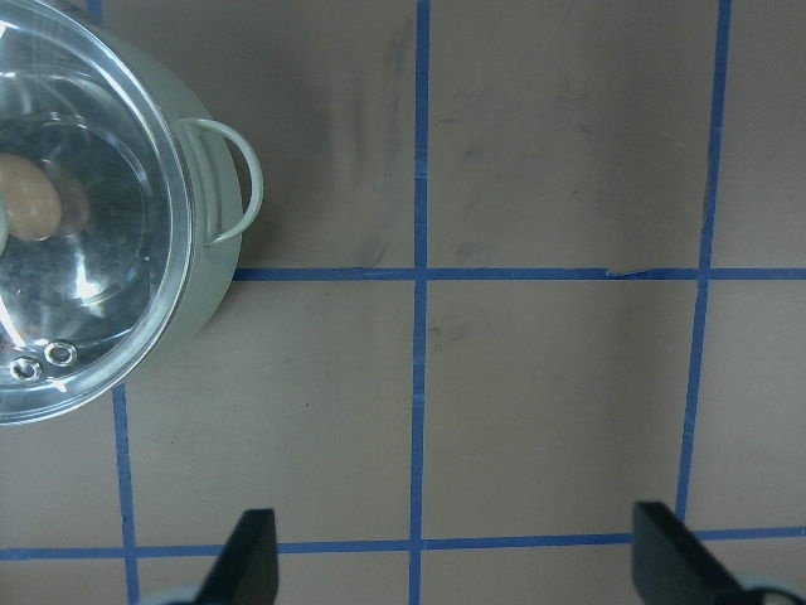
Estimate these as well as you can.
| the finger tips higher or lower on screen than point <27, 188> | lower |
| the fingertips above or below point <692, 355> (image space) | below |
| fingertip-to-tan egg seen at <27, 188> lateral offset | 25.0 cm to the left |
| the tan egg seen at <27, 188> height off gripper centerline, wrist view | 11.1 cm up |
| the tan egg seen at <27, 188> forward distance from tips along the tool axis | 21.5 cm |
